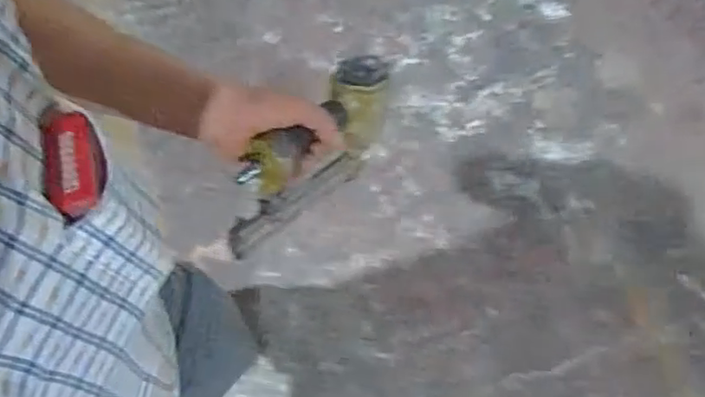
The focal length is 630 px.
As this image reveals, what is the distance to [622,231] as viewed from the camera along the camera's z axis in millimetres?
1665

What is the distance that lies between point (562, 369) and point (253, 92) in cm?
116.6

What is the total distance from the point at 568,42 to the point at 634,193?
0.530m

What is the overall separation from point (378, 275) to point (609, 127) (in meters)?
0.801

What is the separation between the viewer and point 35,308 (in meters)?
0.288

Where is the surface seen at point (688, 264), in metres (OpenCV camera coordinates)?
(0.860, 0.170, 1.626)

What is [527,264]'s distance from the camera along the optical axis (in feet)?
5.375

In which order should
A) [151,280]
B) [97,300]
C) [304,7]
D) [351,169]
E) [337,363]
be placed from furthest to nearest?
1. [304,7]
2. [351,169]
3. [337,363]
4. [151,280]
5. [97,300]

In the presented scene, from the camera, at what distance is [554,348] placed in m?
1.515

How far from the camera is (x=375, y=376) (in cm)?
148.5

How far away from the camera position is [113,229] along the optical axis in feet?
1.046

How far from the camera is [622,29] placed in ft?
6.546

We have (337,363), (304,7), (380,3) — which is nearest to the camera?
(337,363)

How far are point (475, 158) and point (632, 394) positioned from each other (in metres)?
0.706

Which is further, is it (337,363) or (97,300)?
(337,363)

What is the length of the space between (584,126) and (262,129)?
1398mm

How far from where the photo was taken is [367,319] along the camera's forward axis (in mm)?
1538

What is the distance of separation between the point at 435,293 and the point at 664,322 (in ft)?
1.884

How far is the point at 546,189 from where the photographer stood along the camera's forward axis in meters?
1.733

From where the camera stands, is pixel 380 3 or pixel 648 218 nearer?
pixel 648 218

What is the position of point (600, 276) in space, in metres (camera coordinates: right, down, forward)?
(0.634, 0.200, 1.622)

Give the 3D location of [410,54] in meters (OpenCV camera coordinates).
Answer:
(0.169, -0.423, 1.860)
